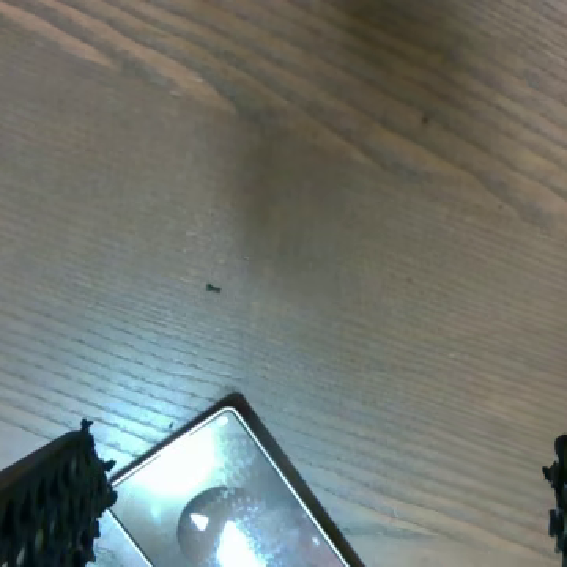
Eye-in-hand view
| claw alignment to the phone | left 0.063 m, then down 0.146 m |
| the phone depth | 0.260 m |
